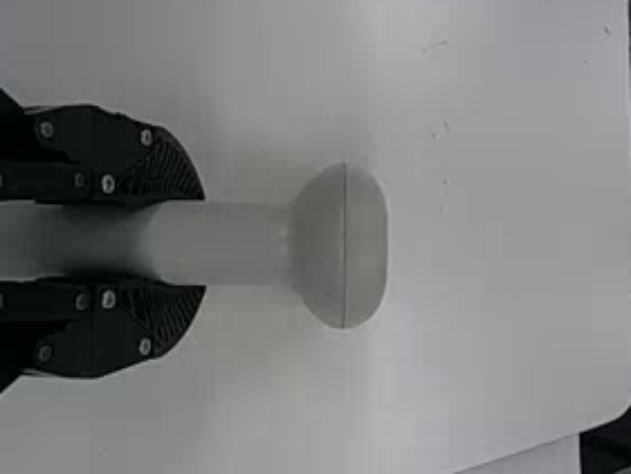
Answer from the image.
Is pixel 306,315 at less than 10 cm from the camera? Nope
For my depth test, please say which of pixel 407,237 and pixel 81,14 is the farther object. Pixel 407,237
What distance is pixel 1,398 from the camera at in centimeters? ~19.6 cm
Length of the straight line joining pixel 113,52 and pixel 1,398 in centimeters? ~14.7 cm
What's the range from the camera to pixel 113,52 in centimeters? ~21.7 cm
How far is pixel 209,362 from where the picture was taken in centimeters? ~23.1 cm
